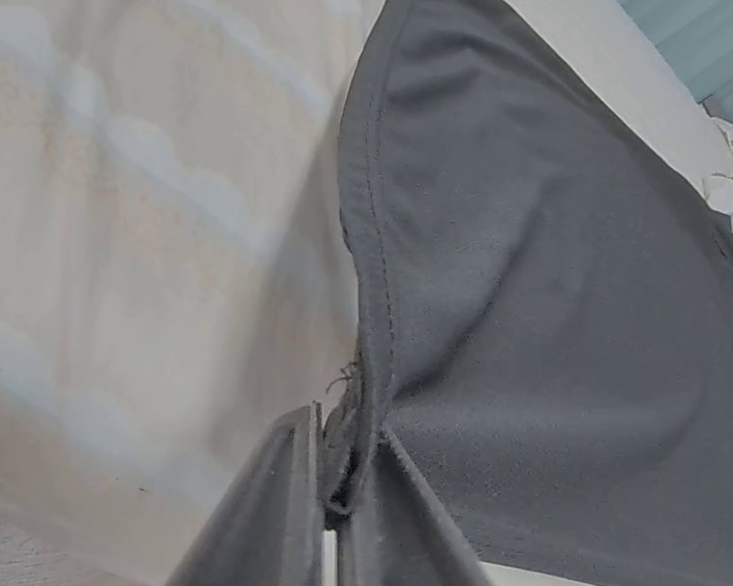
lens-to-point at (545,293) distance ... 25.6 centimetres.
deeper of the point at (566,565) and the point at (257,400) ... The point at (566,565).
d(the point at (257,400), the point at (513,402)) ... 11.3 centimetres.
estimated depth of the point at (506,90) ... 31.5 centimetres.
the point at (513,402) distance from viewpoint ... 20.9 centimetres.
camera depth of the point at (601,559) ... 21.3 centimetres.
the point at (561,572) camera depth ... 19.8 centimetres.
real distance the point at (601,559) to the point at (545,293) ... 13.2 centimetres.
